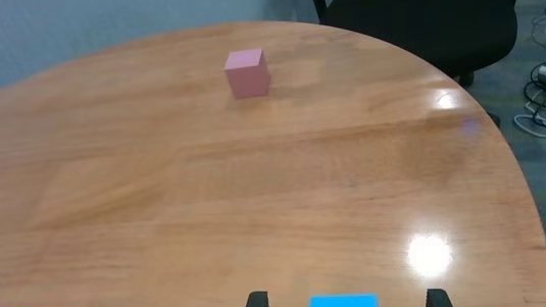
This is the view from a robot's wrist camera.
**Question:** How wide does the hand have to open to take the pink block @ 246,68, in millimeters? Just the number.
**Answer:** 35

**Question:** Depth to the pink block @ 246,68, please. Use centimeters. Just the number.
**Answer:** 33.5

